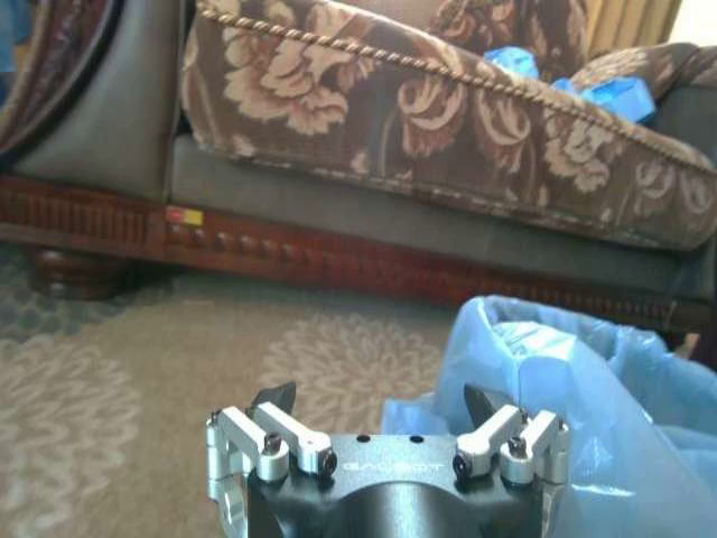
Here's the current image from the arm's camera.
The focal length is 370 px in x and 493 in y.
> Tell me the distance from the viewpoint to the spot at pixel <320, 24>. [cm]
approx. 58.1 cm
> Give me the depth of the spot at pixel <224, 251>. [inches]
approx. 26.5 in
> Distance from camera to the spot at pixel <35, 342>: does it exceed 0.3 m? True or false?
true
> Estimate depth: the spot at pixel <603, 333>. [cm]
approx. 32.8 cm
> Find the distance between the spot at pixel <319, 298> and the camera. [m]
approx. 0.889 m
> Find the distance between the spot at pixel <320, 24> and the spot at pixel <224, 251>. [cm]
approx. 34.0 cm
